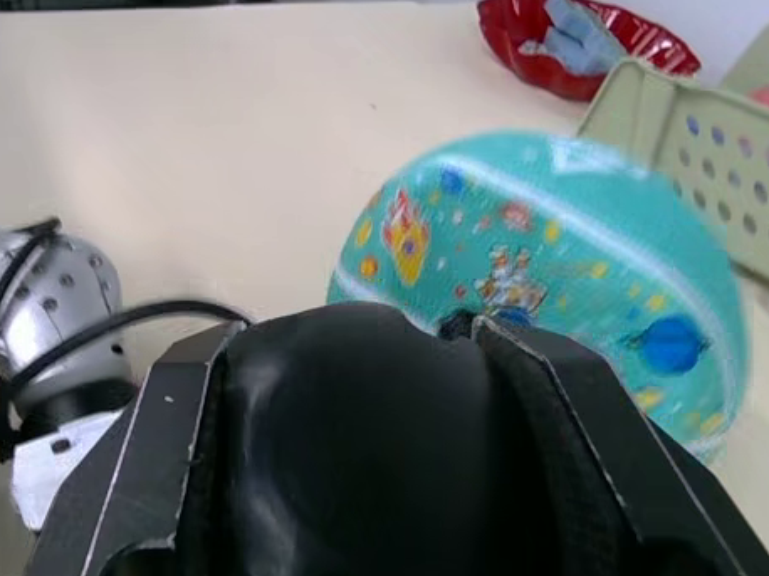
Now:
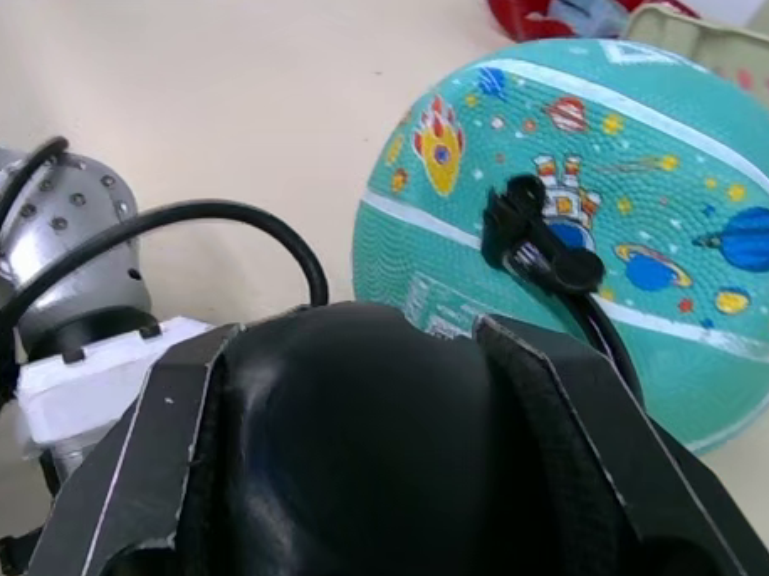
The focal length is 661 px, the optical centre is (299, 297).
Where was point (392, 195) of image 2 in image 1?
[362, 281]
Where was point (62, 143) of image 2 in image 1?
[55, 223]
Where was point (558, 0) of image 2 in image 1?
[554, 29]
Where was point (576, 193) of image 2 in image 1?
[523, 287]
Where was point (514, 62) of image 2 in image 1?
[473, 162]
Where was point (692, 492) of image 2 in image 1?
on the gripper
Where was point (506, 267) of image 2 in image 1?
hidden
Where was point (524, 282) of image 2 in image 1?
hidden
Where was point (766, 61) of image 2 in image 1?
[736, 120]
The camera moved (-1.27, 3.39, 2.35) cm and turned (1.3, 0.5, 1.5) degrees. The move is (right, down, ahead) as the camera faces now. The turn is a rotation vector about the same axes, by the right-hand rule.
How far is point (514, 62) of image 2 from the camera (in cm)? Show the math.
Same point in image 1: (473, 162)
Lens distortion: small
Corrected for the turn = (473, 162) rotated by (-1.3, -0.5, -1.5) degrees = (463, 173)
Parallax in y = 173 − 62 = 111 px
Pixels from centre = 173 − 297 = -124 px
Depth = (focal length × move down − pixels from centre × move ahead) / parallax = (661 × 3.39 − (-124) × 2.35) / 111 = (2240.79 − (-291.4)) / 111 = 2532.19 / 111 = 22.8 cm
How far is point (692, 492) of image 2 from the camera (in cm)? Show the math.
Same point in image 1: it moves with the camera, so can't triangulate
Depth by eye ≈ 6.0 cm
